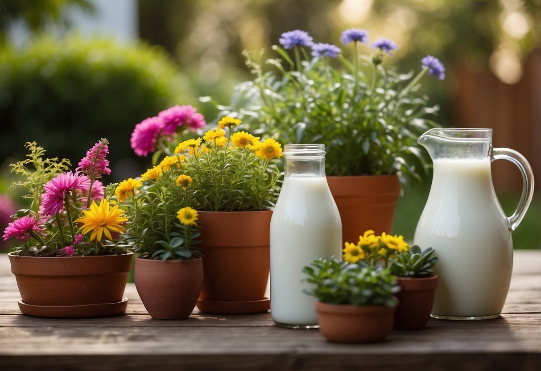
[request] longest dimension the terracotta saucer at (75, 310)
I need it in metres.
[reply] 0.14 m
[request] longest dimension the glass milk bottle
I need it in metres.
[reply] 0.23 m
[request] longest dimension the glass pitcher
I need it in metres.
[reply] 0.24 m
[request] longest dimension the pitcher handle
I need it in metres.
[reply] 0.10 m
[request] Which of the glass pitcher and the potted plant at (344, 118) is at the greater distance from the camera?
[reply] the potted plant
